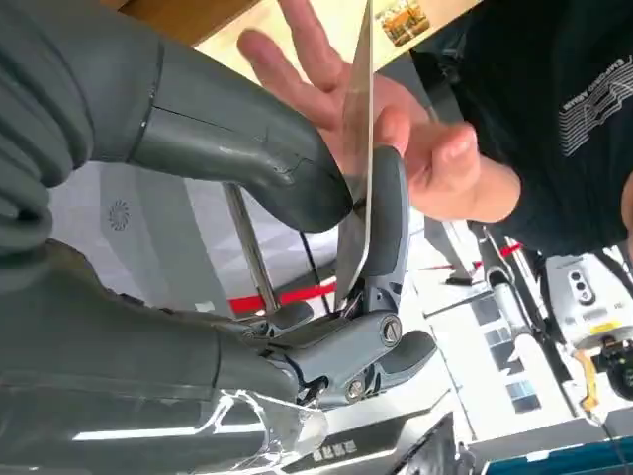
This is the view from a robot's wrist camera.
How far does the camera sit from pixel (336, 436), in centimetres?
522.2 centimetres

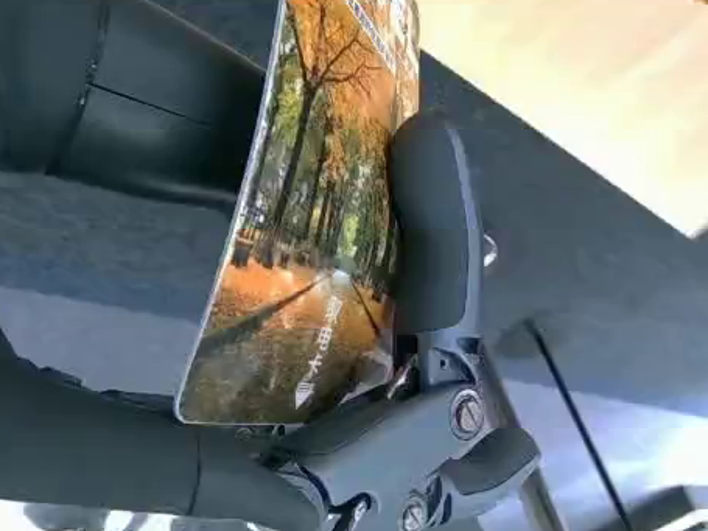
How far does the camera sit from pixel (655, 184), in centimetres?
46.4 centimetres

